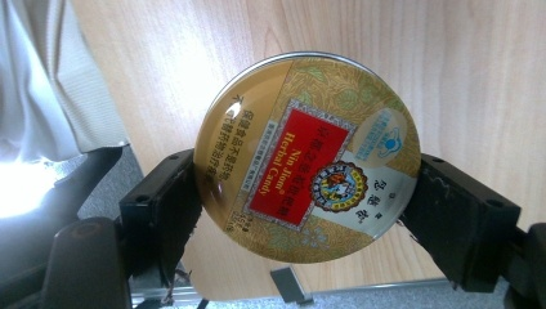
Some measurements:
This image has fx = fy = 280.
- Which is farther from the spot the photo was taken from, the round gold candy tin at (x=308, y=155) or the spot at pixel (x=372, y=62)?
- The spot at pixel (x=372, y=62)
- I'm checking: the spot at pixel (x=268, y=282) further than 0.6m from the camera?
- No
- Depth to the spot at pixel (x=160, y=232), please.
- 0.067m
- Is the spot at pixel (x=486, y=234) nearer the camera than the spot at pixel (x=178, y=125), or is it the reverse?
- The spot at pixel (x=486, y=234)
